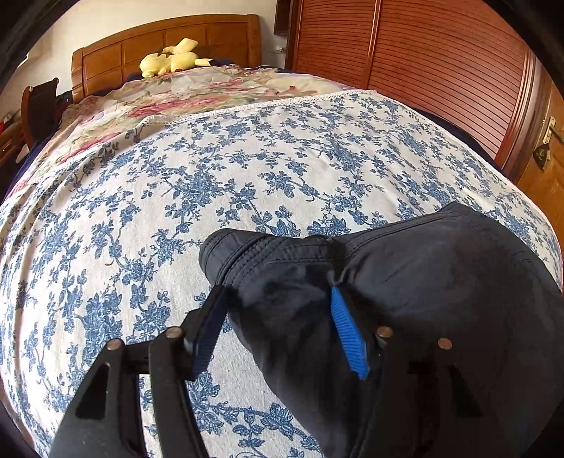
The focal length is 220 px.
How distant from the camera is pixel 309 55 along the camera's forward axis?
3.270ft

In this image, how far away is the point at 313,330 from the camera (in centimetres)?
11.1

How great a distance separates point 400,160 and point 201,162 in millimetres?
337

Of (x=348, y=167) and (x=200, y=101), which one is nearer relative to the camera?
(x=348, y=167)

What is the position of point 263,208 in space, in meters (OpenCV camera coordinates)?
(-0.018, -0.027, 0.227)

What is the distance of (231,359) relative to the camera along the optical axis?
12.3cm

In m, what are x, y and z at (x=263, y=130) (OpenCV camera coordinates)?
(-0.031, -0.196, 0.375)

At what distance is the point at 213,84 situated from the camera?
830mm

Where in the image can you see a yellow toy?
(173, 60)

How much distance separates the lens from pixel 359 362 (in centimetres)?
6.8

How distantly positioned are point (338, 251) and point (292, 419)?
0.386 feet

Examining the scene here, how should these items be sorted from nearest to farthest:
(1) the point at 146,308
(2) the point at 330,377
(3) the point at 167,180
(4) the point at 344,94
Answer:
(2) the point at 330,377, (1) the point at 146,308, (3) the point at 167,180, (4) the point at 344,94

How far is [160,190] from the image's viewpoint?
0.242 meters

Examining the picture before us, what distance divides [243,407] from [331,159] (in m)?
0.319

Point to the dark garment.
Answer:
(441, 282)

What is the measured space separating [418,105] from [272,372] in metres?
0.936

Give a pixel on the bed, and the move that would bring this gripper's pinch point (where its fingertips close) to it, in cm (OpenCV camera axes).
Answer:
[247,159], offset (-4.7, -14.3, 16.7)

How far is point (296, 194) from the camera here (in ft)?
0.807

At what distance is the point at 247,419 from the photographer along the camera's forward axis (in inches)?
3.72

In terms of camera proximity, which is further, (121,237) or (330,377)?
(121,237)
